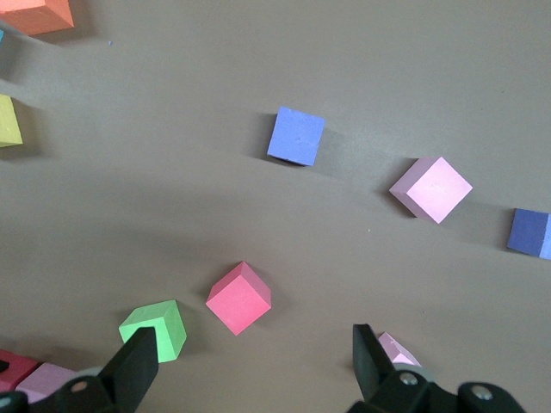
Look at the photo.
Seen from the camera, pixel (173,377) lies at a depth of 494 mm.
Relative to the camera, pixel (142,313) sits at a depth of 451 mm.
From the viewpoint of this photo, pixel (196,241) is 471 mm away.
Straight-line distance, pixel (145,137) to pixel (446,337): 527 mm.
